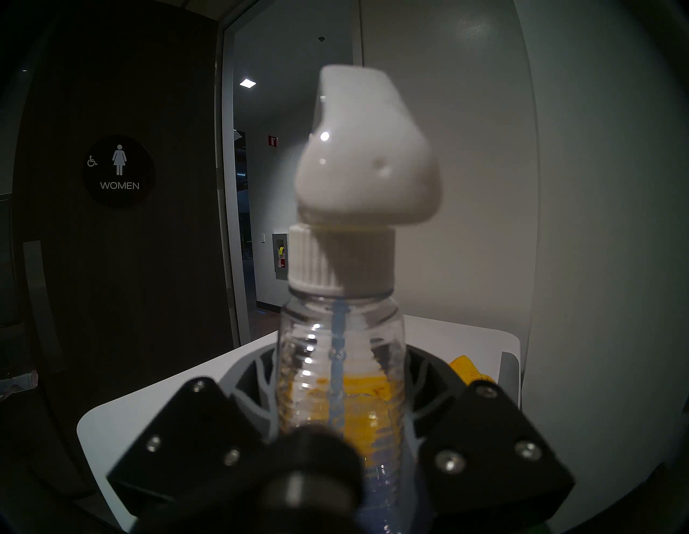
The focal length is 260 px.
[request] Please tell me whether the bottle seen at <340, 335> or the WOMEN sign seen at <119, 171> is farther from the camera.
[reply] WOMEN sign
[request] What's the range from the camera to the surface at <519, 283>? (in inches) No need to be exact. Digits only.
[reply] 22
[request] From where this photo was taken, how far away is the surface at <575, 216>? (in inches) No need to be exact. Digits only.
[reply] 11
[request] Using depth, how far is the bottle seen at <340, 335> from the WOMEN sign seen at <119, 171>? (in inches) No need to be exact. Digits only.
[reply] 51
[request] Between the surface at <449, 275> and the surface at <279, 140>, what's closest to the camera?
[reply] surface at <449, 275>
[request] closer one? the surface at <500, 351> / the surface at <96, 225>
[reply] surface at <500, 351>
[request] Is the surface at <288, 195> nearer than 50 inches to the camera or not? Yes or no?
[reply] No.
